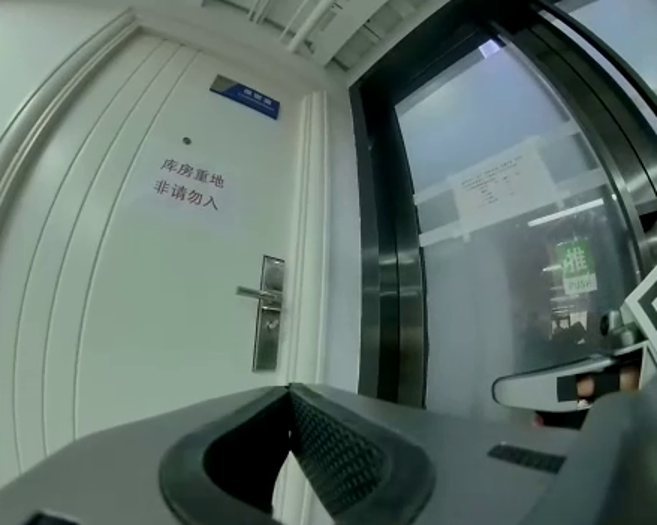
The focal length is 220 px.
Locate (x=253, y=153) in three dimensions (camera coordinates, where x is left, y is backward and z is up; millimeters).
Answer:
(245, -706, 381)

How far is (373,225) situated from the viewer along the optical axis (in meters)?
0.880

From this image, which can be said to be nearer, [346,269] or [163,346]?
[163,346]

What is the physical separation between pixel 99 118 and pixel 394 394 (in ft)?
4.254

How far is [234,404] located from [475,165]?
949mm

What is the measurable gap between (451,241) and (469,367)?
1.334 ft

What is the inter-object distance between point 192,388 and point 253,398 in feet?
1.657

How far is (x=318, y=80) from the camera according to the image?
3.452 ft

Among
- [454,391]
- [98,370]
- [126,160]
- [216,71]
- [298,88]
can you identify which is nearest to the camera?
[98,370]

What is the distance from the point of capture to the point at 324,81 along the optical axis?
1090 millimetres

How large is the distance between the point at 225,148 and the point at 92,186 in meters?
0.411

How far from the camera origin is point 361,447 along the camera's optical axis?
0.061m

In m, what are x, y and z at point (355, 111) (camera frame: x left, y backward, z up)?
(-0.172, -1.140, 0.830)

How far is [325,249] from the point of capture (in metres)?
0.732

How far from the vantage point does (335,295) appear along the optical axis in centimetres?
74.1

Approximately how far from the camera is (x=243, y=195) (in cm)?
64.4

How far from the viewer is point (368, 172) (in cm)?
96.5

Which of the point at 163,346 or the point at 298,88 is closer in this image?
the point at 163,346

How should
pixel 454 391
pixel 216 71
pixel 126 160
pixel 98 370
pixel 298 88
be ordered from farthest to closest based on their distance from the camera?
pixel 298 88, pixel 216 71, pixel 454 391, pixel 126 160, pixel 98 370

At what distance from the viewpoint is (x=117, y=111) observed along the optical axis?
423 mm

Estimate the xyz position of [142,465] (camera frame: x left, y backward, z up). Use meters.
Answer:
(0.047, -0.034, -0.055)

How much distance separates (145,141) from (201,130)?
18.1 cm
